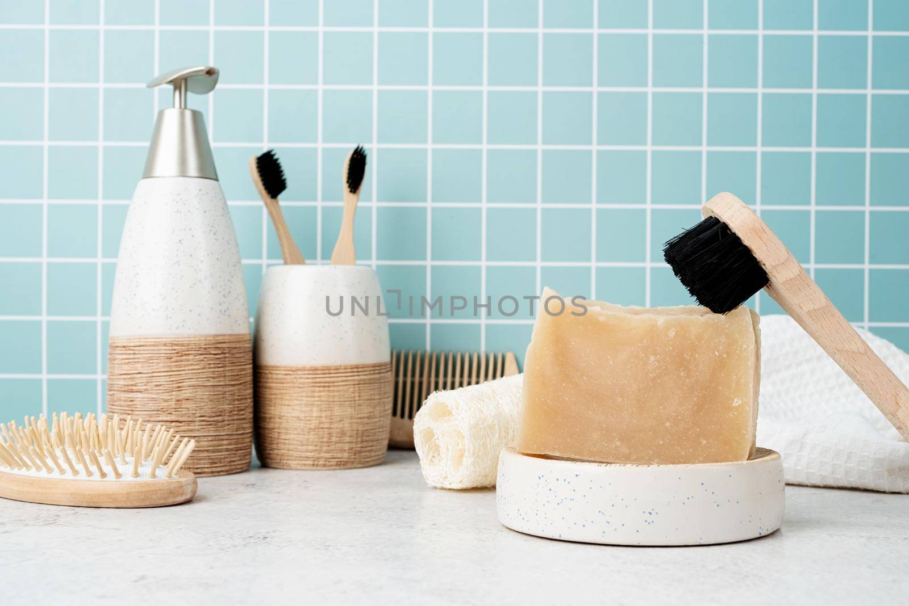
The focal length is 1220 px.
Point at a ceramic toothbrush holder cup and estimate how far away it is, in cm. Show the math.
Position in the image: (321, 368)
Endpoints: (319, 265), (322, 468)
Size in pixels = sqrt((322 - 319)^2 + (468 - 265)^2) = 203 px
True size: about 10.5 cm
Depth = focal length * true size / size in pixels = 1220 * 10.5 / 203 = 63.1 cm
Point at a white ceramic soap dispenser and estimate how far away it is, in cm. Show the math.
Position in the image: (184, 295)
Endpoints: (169, 74), (191, 469)
Size in pixels = sqrt((191 - 169)^2 + (469 - 74)^2) = 396 px
True size: about 19.7 cm
Depth = focal length * true size / size in pixels = 1220 * 19.7 / 396 = 60.7 cm
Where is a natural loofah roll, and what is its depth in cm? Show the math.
Position in the image: (467, 433)
Endpoints: (425, 479), (518, 375)
Size in pixels = sqrt((518 - 425)^2 + (479 - 375)^2) = 140 px
True size: about 6.6 cm
Depth = focal length * true size / size in pixels = 1220 * 6.6 / 140 = 57.5 cm
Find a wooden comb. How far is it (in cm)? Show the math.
Position in the image: (437, 378)
Endpoints: (392, 407), (509, 351)
Size in pixels = sqrt((509 - 392)^2 + (407 - 351)^2) = 130 px
True size: about 7.5 cm
Depth = focal length * true size / size in pixels = 1220 * 7.5 / 130 = 70.4 cm
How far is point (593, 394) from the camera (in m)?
0.482
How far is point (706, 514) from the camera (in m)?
0.473
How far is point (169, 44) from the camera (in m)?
0.714
